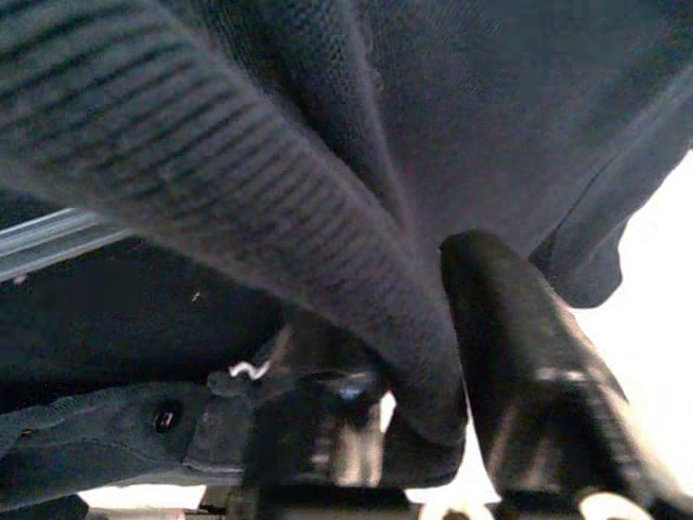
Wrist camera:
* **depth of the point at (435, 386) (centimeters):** 6.7
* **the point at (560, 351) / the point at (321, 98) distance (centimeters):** 4.8
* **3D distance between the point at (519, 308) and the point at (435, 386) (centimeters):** 1.7
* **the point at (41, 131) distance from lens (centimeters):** 5.9
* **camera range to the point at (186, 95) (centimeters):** 6.4
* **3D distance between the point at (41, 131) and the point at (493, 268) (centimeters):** 6.9
